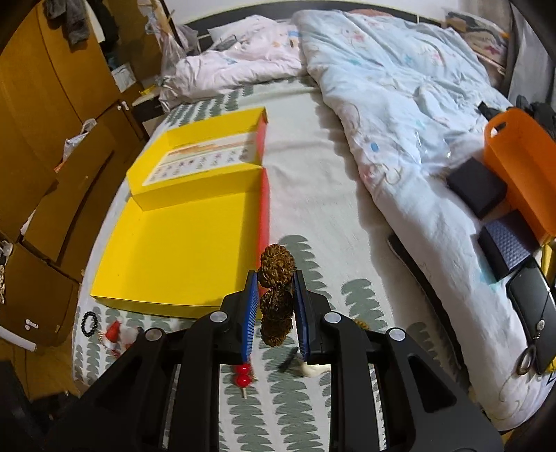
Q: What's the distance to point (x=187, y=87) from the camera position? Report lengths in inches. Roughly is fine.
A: 30 inches
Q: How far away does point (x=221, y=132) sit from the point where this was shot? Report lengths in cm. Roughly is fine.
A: 57 centimeters
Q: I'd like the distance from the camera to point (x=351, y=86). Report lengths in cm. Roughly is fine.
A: 52 centimeters
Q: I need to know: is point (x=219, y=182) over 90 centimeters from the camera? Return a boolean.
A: false
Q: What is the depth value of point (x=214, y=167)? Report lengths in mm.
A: 421 millimeters
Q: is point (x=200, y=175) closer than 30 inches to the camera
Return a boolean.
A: true
